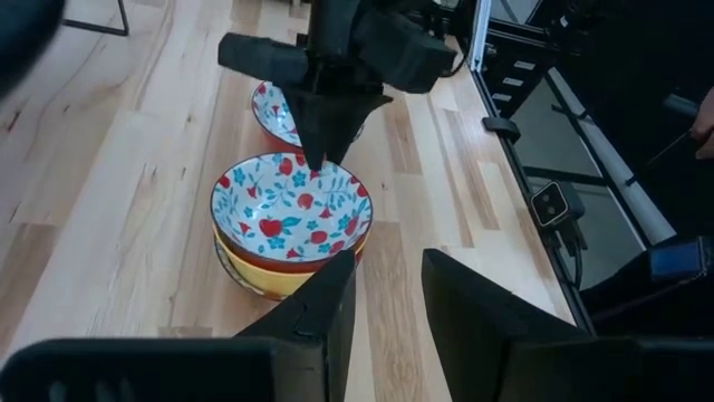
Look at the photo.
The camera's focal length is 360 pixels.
Prompt: In terms of width, is the patterned bowl at (291, 211) larger than 30 cm?
Response: No

Prompt: In the image, to move the patterned bowl at (291, 211) to the plain yellow bowl at (281, 284), is the direction down or up?
Response: Down

